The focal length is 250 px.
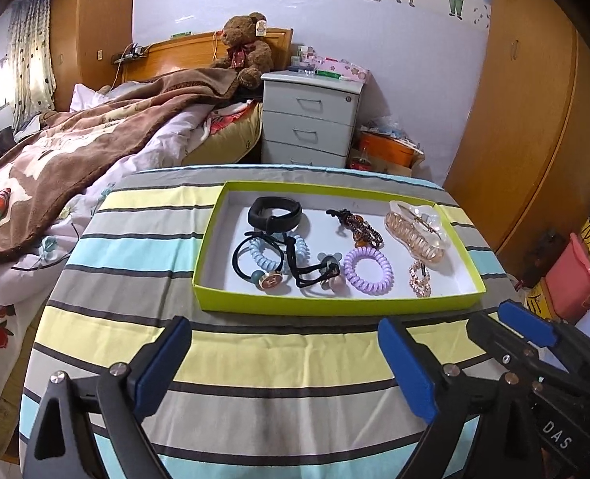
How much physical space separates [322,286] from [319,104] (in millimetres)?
871

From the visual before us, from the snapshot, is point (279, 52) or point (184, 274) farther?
point (279, 52)

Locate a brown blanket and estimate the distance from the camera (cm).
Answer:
[89,147], 54.9 cm

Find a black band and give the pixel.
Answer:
[273,213]

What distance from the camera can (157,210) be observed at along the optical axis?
27.2cm

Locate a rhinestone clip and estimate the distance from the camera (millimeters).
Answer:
(419, 280), 234 millimeters

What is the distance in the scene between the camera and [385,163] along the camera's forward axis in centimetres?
113.4

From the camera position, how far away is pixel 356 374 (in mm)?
163

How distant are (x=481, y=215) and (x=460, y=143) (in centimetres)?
59.1

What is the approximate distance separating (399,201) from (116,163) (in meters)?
0.59

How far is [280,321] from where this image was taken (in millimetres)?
190

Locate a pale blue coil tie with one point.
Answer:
(258, 256)

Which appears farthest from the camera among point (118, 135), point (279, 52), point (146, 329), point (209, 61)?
point (209, 61)

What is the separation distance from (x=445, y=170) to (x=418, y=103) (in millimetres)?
445

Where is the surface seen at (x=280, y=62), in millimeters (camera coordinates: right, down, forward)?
(-64, -960, 1065)

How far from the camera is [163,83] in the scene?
0.90 meters

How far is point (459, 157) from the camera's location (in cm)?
107.9

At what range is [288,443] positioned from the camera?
0.12 metres

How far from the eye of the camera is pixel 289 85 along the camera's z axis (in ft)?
2.75

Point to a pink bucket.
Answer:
(573, 282)

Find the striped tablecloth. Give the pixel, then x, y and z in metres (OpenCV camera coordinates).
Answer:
(279, 358), at (-0.011, 0.089, 0.168)

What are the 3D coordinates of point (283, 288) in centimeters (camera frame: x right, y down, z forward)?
(-1.0, 4.3, 21.1)

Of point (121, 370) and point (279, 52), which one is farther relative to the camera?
point (279, 52)
